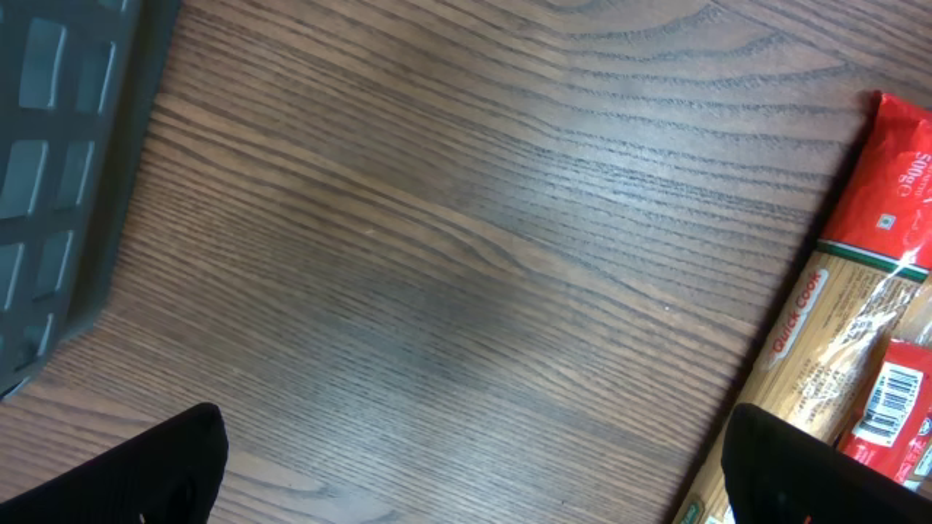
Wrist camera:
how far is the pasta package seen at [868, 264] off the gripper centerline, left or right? right 0.166 m
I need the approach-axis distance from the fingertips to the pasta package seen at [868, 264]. 0.103 m
